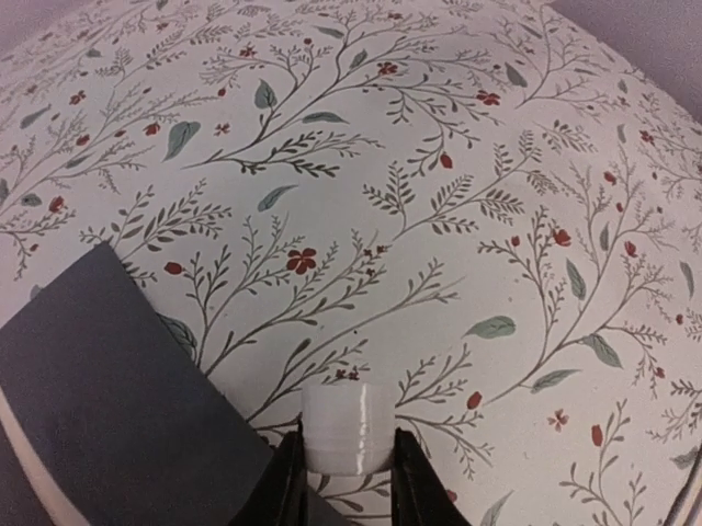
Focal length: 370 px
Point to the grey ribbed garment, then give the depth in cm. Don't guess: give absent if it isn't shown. absent
Which has the larger distance to the camera, the spot at pixel (397, 67) or the small white cap? Don't guess: give absent if it isn't shown. The spot at pixel (397, 67)
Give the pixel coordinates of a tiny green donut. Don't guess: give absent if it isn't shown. absent
